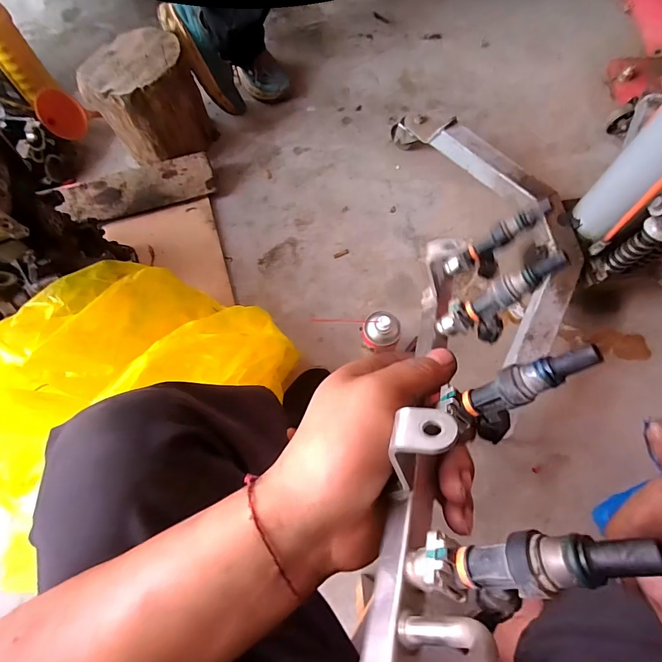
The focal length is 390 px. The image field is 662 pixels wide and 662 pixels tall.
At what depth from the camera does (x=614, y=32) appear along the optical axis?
112.7 cm

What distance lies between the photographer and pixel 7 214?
2.037 ft

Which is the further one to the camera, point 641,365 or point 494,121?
point 494,121

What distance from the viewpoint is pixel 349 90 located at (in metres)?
1.082

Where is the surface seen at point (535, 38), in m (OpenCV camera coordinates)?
(0.584, -0.838, 1.114)

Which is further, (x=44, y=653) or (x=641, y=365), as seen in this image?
(x=641, y=365)

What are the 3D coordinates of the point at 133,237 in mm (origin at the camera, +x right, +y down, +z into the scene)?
(-442, -210, 872)

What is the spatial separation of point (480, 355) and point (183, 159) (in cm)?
82.0

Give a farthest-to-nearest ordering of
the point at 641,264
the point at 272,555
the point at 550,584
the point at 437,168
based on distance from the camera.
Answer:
the point at 437,168 > the point at 641,264 > the point at 272,555 > the point at 550,584

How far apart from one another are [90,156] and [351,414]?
1213 millimetres

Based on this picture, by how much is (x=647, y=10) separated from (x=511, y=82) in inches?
18.78

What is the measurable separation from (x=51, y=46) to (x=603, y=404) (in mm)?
1919

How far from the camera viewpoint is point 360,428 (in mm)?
172

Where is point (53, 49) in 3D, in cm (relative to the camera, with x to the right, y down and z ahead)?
(-92.8, -94.1, 130.3)

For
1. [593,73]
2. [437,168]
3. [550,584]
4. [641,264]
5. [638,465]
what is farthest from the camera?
[593,73]

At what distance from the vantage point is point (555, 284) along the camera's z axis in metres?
0.704

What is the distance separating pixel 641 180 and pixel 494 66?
70.4cm

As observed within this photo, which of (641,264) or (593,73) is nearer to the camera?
(641,264)

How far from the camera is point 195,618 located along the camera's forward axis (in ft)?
0.556

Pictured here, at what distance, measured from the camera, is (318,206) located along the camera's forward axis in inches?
36.68

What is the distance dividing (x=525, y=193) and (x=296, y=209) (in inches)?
19.69

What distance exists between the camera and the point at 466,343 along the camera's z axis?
0.830m

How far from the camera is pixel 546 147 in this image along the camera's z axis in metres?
1.032
